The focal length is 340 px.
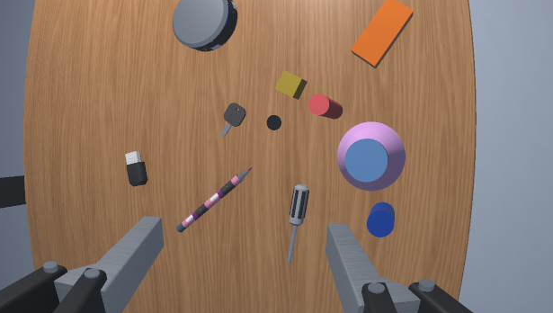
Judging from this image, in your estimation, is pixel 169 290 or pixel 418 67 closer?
pixel 418 67

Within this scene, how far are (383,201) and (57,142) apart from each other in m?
0.58

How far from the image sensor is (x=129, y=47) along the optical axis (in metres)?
0.48

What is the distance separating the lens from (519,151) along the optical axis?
1.01 m

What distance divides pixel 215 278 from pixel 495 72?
44.72 inches

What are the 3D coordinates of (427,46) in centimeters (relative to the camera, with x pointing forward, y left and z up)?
(34.0, -16.8, 12.1)

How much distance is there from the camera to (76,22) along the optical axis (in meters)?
0.53

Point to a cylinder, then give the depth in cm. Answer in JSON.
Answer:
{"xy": [325, 106], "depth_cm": 30.7}

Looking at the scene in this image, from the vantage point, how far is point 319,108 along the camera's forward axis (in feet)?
1.01

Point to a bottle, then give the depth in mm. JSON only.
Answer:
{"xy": [370, 156], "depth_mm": 228}

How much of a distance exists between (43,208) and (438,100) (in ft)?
2.40

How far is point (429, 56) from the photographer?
1.118 ft

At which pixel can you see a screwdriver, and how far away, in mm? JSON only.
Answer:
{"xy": [297, 213], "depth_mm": 387}

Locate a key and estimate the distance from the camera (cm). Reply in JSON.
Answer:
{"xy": [233, 117], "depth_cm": 42.3}

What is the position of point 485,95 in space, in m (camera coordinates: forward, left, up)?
(1.041, -0.739, 0.208)

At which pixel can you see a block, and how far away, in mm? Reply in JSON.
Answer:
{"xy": [290, 84], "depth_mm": 374}

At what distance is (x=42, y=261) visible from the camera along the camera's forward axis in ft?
2.02

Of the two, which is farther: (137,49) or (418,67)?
(137,49)

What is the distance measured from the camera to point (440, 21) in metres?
0.33

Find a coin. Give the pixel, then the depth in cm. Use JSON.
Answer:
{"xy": [273, 122], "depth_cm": 40.6}

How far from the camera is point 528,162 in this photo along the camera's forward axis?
995 mm

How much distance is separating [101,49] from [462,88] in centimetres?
54.4
